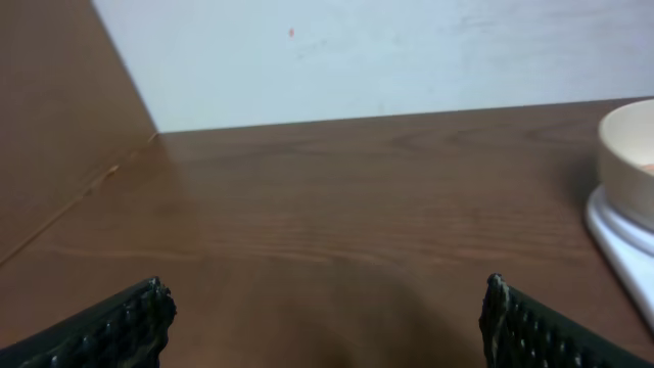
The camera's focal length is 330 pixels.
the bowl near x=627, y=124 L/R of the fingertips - right
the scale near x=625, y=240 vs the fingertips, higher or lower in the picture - higher
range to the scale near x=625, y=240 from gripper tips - 32.8 centimetres
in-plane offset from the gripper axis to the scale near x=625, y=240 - 26.2 centimetres right, 10.1 centimetres down
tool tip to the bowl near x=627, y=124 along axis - 25.3 centimetres
